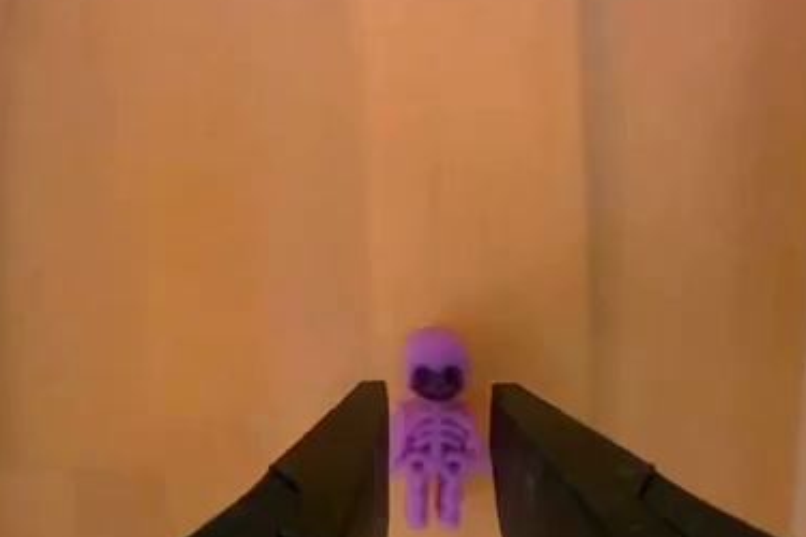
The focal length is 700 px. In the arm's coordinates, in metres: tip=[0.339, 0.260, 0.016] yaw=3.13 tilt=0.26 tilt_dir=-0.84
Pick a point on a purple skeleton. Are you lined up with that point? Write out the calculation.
Purple skeleton: at (437, 443)
Going straight down, the gripper lands at: (445, 400)
Error right in the image: about -0.002 m
Error up in the image: about -0.007 m
Image right, in the arm's axes = (cos(yaw), sin(yaw)) = (cos(3.13), sin(3.13)) = (-1.000, 0.012)
Image up, in the arm's axes = (-sin(yaw), cos(yaw)) = (-0.012, -1.000)
Move = error right * image right + error up * image up = -0.002 * (-1.000, 0.012) + (-0.007) * (-0.012, -1.000) = (0.002, 0.007) m
New position = tip + move = (0.339, 0.260) + (0.002, 0.007) = (0.341, 0.267) m
Length of the move = sqrt(0.002^2 + 0.007^2) = 0.007 m
Lined up (within 0.02 m)? 0.007 < 0.02, so yes
